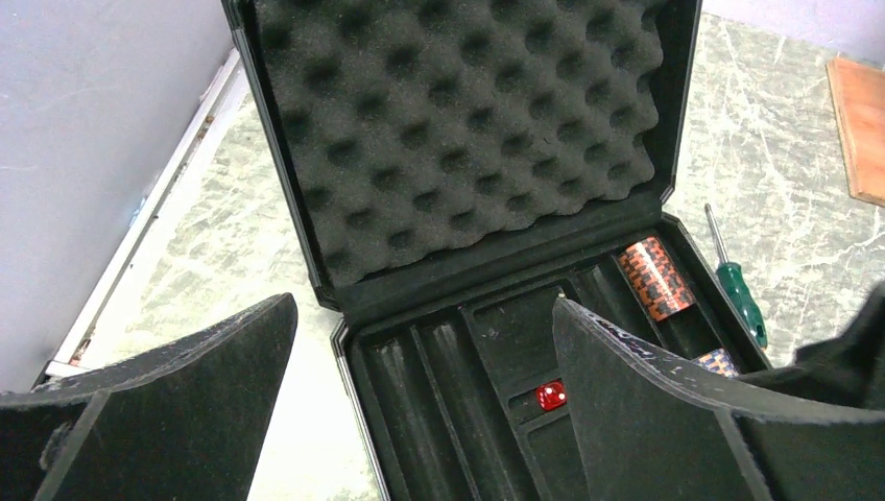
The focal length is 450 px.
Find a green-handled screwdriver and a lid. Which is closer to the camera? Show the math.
Green-handled screwdriver: pixel (730, 273), depth ≈ 43.0 cm
Lid: pixel (471, 119), depth ≈ 31.9 cm
Depths: 31.9 < 43.0
Closer: lid
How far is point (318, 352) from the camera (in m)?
0.363
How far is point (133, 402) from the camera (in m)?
0.072
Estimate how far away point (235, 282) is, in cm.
37.6
